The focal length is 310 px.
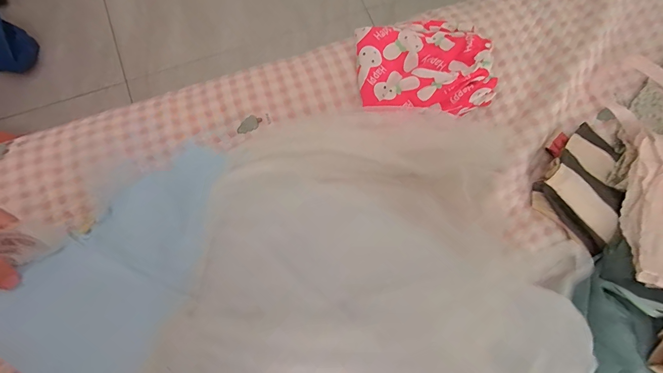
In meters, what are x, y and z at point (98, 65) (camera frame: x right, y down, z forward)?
(-0.760, -0.395, 1.023)

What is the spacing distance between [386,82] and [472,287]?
0.323m

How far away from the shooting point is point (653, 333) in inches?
15.09

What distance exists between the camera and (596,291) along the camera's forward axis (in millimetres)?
424

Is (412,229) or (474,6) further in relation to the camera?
(474,6)

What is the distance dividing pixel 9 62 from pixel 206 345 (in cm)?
125.0

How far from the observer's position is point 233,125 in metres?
0.493

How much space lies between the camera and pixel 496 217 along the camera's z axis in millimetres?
461

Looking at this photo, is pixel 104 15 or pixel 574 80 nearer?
pixel 574 80

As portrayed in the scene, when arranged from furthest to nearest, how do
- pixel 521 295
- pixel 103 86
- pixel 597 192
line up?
1. pixel 103 86
2. pixel 597 192
3. pixel 521 295

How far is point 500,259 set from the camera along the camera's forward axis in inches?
13.73

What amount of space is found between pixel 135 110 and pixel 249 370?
1.441ft

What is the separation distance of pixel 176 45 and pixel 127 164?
684 mm

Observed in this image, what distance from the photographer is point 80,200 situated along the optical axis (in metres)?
0.460

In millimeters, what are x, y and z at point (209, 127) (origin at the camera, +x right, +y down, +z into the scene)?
(-191, -92, 493)

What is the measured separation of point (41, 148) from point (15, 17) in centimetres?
96.4

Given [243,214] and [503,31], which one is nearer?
[243,214]

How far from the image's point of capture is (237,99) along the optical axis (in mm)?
505

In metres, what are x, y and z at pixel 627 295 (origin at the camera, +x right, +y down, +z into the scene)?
(0.388, 0.143, 0.411)

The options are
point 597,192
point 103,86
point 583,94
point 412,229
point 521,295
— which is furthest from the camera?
point 103,86

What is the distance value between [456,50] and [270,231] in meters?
0.404

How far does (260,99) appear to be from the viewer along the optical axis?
50.4 centimetres

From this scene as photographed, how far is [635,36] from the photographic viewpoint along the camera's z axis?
542 millimetres
